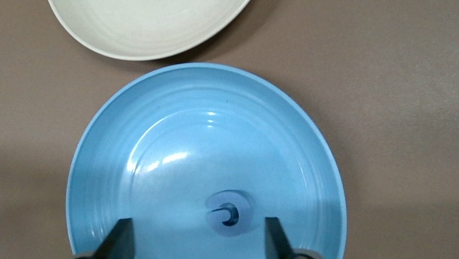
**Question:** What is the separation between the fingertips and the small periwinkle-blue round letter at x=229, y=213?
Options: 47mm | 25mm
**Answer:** 47mm

